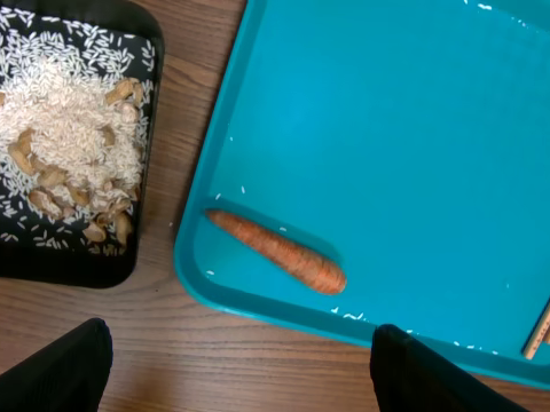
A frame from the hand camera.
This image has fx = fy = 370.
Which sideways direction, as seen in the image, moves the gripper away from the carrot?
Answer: left
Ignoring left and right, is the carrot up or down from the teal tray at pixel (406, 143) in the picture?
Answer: down
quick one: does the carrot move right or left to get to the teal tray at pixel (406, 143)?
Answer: right
